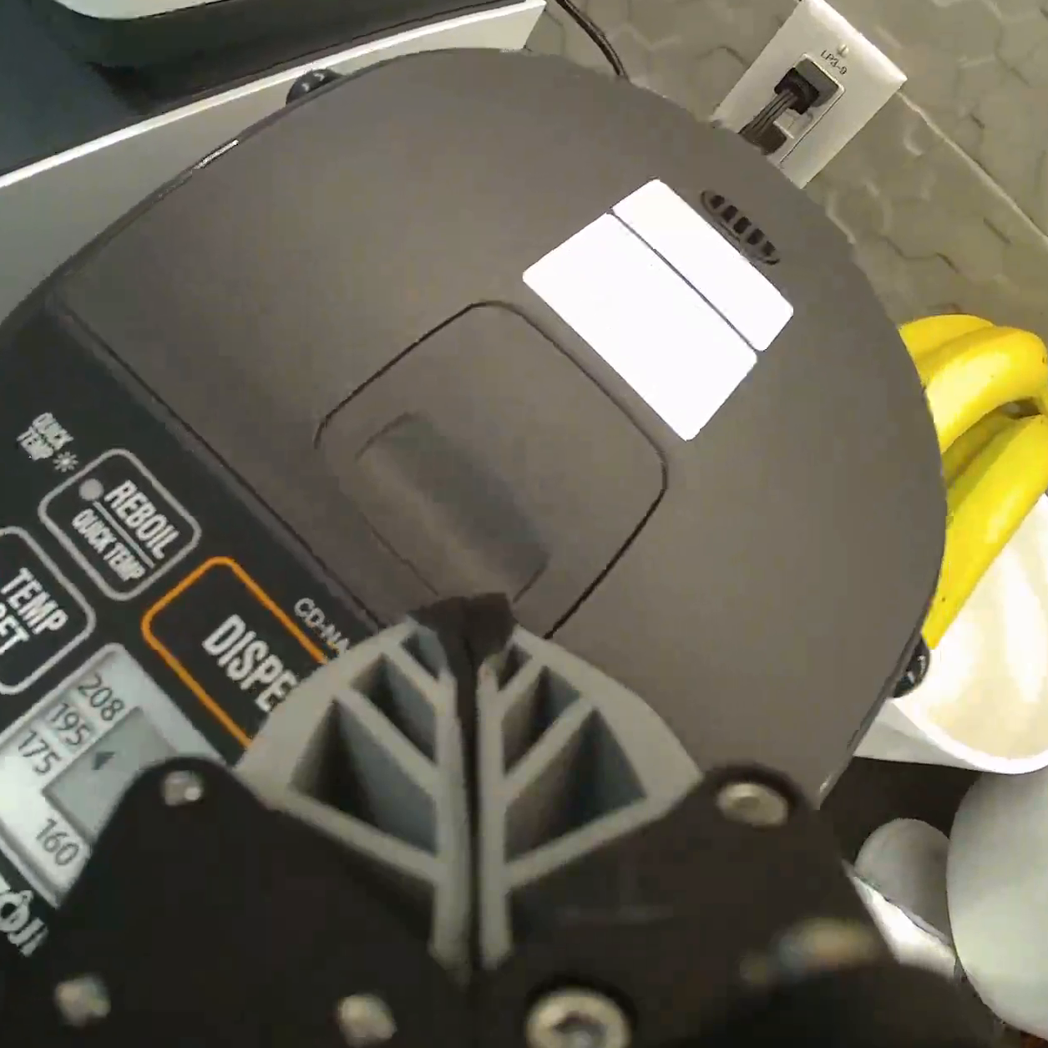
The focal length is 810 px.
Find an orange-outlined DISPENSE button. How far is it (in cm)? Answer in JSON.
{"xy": [216, 626], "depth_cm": 12.7}
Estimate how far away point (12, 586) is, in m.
0.121
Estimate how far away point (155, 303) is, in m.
0.153
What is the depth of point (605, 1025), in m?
0.050
